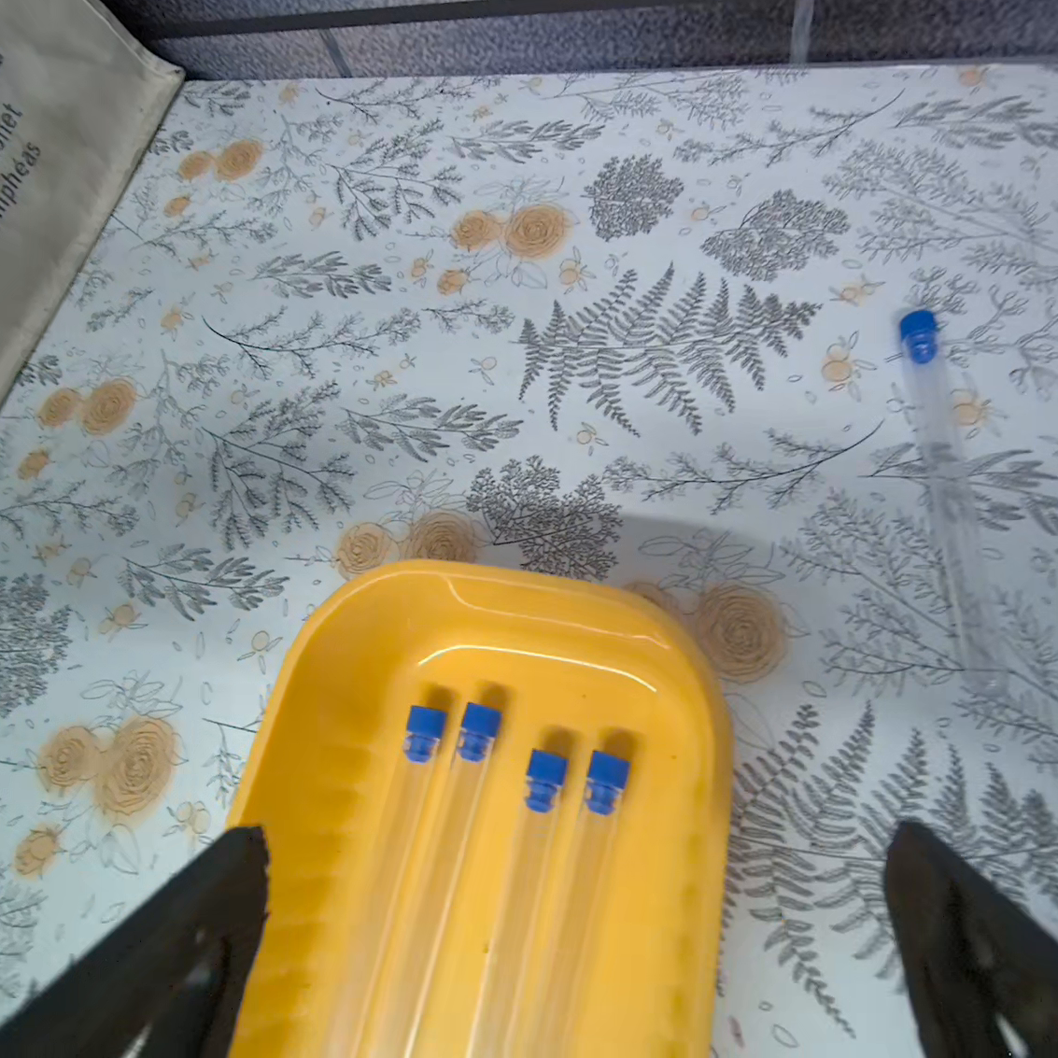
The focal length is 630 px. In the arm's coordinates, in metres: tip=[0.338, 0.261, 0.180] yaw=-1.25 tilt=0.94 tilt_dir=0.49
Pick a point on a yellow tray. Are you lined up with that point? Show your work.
Yellow tray: at (591, 670)
Where the gripper would land if lowered vertically: (664, 843)
Error right in the picture ≈ -0.027 m
Error up in the picture ≈ 0.062 m
Picture right, in the arm's axes = (cos(yaw), sin(yaw)) = (cos(-1.25), sin(-1.25)) = (0.315, -0.949)
Picture up, in the arm's axes = (-sin(yaw), cos(yaw)) = (0.949, 0.315)
Move = error right × picture right + error up × picture up = -0.027 × (0.315, -0.949) + 0.062 × (0.949, 0.315) = (0.050, 0.045) m
New position = tip + move = (0.338, 0.261) + (0.050, 0.045) = (0.388, 0.306) m
Length of the move = √(0.050² + 0.045²) = 0.067 m
Lined up (within 0.02 m)? 0.067 ≥ 0.02, so no
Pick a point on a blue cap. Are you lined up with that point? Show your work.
Blue cap: at (915, 324)
Where the gripper would land if lowered vertically: (664, 843)
Error right in the picture ≈ 0.128 m
Error up in the picture ≈ 0.201 m
Picture right, in the arm's axes = (cos(yaw), sin(yaw)) = (cos(-1.25), sin(-1.25)) = (0.315, -0.949)
Picture up, in the arm's axes = (-sin(yaw), cos(yaw)) = (0.949, 0.315)
Move = error right × picture right + error up × picture up = 0.128 × (0.315, -0.949) + 0.201 × (0.949, 0.315) = (0.231, -0.058) m
New position = tip + move = (0.338, 0.261) + (0.231, -0.058) = (0.569, 0.203) m
Length of the move = √(0.231² + (-0.058)²) = 0.238 m
Lined up (within 0.02 m)? 0.238 ≥ 0.02, so no
